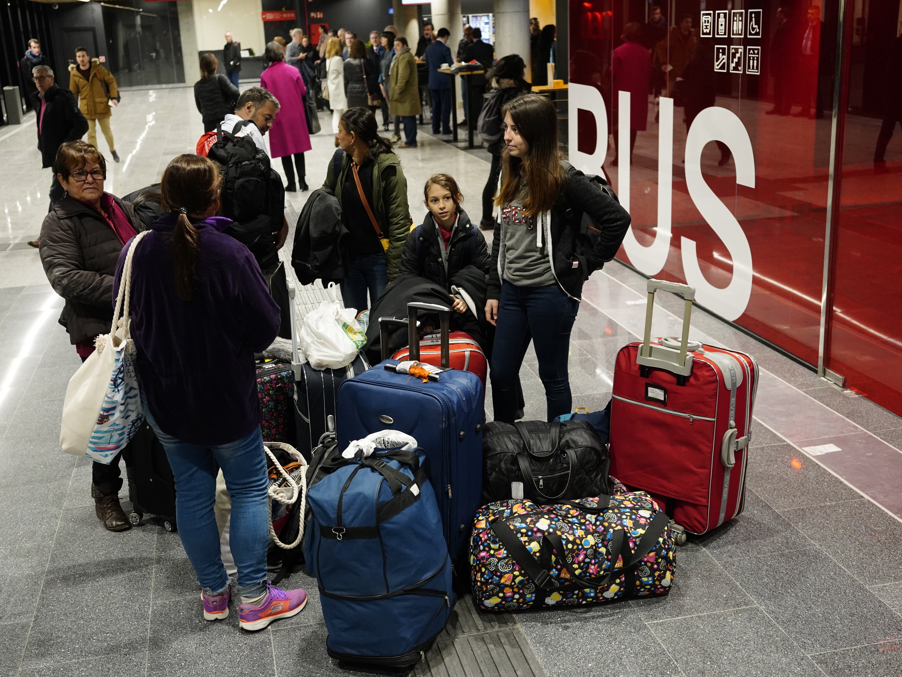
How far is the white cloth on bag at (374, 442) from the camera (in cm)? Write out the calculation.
Edges: (342, 451), (417, 442)
True size ≈ 22.6 cm
Apparent size = √((417 − 342)² + (451 − 442)²) = 76 px
Focal length ≈ 890 px
Distance = focal length × true size / apparent size = 890 × 22.6 / 76 = 264.7 cm
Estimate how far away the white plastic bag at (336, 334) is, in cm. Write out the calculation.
Edges: (331, 301), (331, 368)
True size ≈ 26.0 cm
Apparent size = 368 − 301 = 67 px
Distance = focal length × true size / apparent size = 890 × 26.0 / 67 = 345.4 cm
